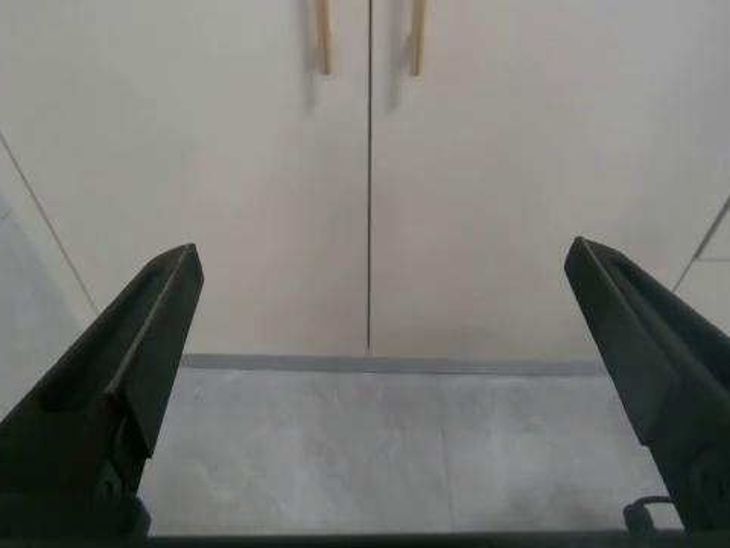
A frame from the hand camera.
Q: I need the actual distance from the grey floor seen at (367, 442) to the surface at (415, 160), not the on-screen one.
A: 17.9 inches
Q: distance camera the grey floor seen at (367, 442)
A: 30.2 inches
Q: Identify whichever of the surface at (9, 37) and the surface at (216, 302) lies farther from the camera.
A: the surface at (216, 302)
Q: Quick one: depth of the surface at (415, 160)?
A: 20.6 inches
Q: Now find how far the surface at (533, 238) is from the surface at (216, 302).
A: 16.3 inches
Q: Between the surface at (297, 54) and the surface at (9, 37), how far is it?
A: 10.3 inches
